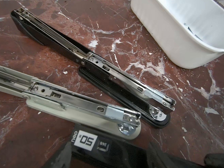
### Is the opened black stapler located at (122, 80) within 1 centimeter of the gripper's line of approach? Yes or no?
No

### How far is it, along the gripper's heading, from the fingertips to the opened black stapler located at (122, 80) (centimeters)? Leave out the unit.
8.3

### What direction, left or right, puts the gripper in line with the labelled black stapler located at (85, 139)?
left

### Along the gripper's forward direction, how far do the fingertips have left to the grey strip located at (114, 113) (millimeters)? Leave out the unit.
45

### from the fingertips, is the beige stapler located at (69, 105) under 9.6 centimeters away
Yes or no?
Yes

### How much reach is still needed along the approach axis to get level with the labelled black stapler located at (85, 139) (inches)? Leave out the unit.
0.6

